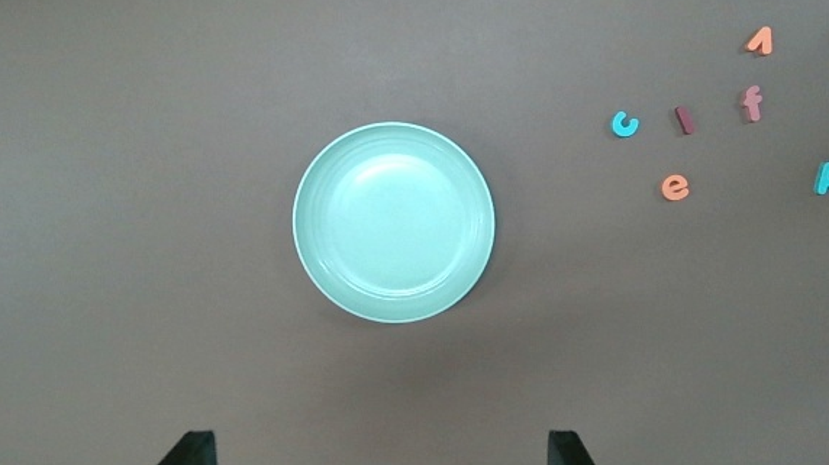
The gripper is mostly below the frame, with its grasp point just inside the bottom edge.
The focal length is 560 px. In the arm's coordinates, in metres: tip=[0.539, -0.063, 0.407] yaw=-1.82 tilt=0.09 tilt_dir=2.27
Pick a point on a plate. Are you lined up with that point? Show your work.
Plate: at (393, 213)
Going straight down, the gripper lands at: (431, 226)
Error right in the image ≈ -0.037 m
Error up in the image ≈ 0.013 m
Image right, in the arm's axes = (cos(yaw), sin(yaw)) = (cos(-1.82), sin(-1.82)) = (-0.247, -0.969)
Image up, in the arm's axes = (-sin(yaw), cos(yaw)) = (0.969, -0.247)
Move = error right × image right + error up × image up = -0.037 × (-0.247, -0.969) + 0.013 × (0.969, -0.247) = (0.022, 0.033) m
Target = tip + move = (0.539, -0.063) + (0.022, 0.033) = (0.561, -0.030) m
Distance to move = √(0.022² + 0.033²) = 0.040 m
Lined up (within 0.02 m)? 0.040 ≥ 0.02, so no
